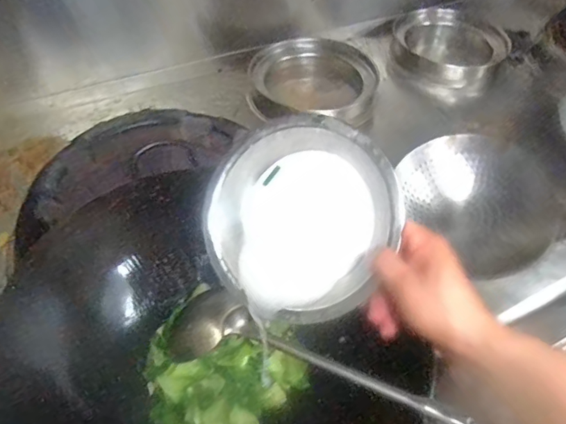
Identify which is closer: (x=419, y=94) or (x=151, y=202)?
(x=151, y=202)

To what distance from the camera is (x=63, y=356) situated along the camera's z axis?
23.36 inches

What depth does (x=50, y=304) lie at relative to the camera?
23.90 inches

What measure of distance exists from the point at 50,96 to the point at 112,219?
639mm

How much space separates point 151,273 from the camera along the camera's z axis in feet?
2.244

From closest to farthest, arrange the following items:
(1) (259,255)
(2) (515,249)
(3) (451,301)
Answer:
(3) (451,301)
(1) (259,255)
(2) (515,249)

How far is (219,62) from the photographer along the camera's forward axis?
1.252m

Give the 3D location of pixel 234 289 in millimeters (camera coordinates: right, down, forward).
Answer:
(-48, 76, 489)

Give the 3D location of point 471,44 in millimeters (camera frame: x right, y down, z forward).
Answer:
(511, -452, 1324)

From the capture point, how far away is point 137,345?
2.096ft

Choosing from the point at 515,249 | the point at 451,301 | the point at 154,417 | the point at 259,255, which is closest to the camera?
the point at 451,301

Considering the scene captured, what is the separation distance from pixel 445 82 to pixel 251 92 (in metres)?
0.483

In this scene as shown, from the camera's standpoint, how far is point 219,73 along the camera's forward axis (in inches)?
48.72

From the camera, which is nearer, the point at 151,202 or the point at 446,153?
the point at 151,202

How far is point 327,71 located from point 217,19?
0.342m

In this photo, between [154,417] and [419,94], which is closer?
[154,417]

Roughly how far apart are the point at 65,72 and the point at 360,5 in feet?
2.673

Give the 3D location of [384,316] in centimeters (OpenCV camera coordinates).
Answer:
(9.1, 9.4, 43.6)

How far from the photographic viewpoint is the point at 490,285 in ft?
2.925

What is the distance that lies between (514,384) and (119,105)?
1.058m

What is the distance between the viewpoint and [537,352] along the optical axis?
1.186 ft

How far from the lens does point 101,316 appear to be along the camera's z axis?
0.629 meters

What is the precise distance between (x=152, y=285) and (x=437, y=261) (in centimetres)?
41.2
